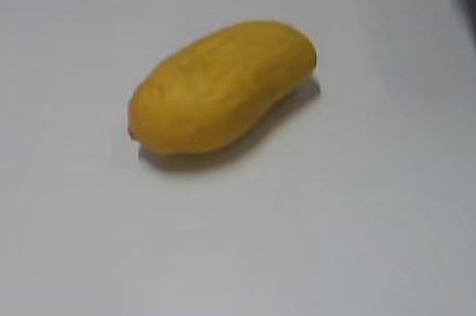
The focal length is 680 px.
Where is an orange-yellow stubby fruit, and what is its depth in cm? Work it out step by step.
Position in the image: (224, 85)
Endpoints: (140, 143), (298, 30)
Size in the image = sqrt((298 - 140)**2 + (143 - 30)**2) = 194 px
True size ~ 10.8 cm
Distance from the camera = focal length * true size / size in the image = 680 * 10.8 / 194 = 37.9 cm
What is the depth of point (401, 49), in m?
0.432
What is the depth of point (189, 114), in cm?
35.7
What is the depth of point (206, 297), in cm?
35.4
